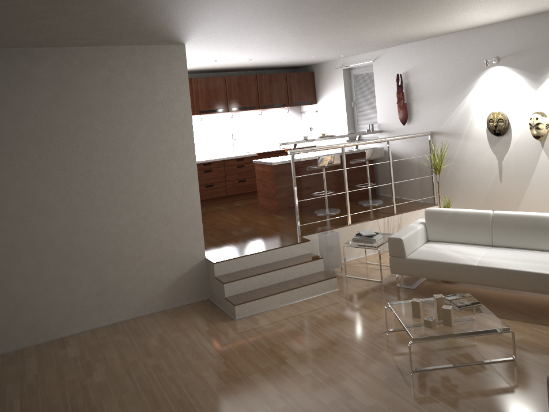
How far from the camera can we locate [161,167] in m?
5.36

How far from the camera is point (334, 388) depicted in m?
3.83

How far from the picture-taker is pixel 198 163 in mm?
8614

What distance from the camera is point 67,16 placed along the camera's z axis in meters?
3.44

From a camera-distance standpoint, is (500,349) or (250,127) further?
(250,127)

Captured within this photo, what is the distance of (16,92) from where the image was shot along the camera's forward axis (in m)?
4.64

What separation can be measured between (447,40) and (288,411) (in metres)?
5.07

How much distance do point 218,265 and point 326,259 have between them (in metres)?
1.35

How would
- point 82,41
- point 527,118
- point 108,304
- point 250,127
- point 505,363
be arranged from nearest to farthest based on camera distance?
1. point 505,363
2. point 82,41
3. point 108,304
4. point 527,118
5. point 250,127

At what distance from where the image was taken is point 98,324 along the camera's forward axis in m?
5.30

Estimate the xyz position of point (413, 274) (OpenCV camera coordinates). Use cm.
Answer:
(142, 68, 529)

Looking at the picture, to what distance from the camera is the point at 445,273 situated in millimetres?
5076

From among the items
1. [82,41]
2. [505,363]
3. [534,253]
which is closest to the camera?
[505,363]

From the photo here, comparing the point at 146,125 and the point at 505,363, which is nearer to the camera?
the point at 505,363

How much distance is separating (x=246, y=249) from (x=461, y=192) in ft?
10.0

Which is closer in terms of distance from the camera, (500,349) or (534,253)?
(500,349)

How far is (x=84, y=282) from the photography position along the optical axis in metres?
5.18

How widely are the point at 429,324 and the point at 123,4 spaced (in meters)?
3.22

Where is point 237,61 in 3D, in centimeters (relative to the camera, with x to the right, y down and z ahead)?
(-57, -221, 751)

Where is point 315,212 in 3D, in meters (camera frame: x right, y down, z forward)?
(0.60, 0.08, 7.45)

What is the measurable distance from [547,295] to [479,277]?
726mm

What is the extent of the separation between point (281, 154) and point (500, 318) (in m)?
5.44

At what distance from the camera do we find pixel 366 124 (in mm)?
8589
